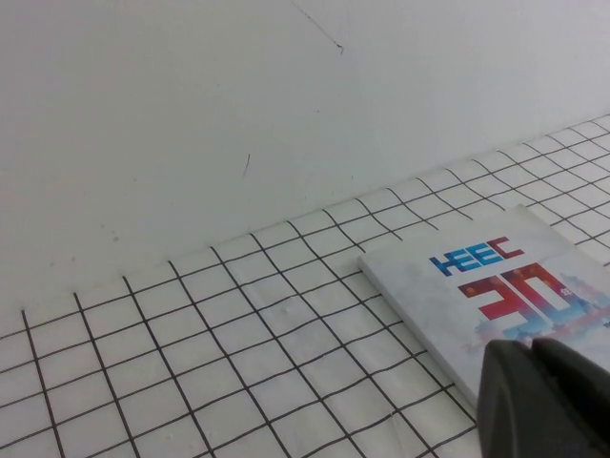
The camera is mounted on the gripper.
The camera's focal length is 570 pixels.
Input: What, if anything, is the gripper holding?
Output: The gripper does not appear to be holding anything.
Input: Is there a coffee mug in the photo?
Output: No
Input: The book near <496, 285> is further than point <91, 25> by how much in millimeters? Reply in plain English.
Output: Along the depth axis, the book near <496, 285> lies beyond point <91, 25> by 119 mm.
Input: Between point <216, 256> and the book near <496, 285>, how far is it in millimeters? Reply in plain English.
Output: The book near <496, 285> and point <216, 256> sit about 294 mm from each other.
Input: Can you tell how far point <495, 307> is from the camera in millimeters? Reply in plain English.
Output: The depth of point <495, 307> is 547 mm.
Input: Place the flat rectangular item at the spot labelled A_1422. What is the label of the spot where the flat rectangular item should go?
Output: A_1422
Input: Depth to point <450, 133>, please. I need it in millimeters. Reply in plain English.
Output: The distance from the camera to point <450, 133> is 750 mm.
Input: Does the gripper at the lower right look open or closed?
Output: Closed
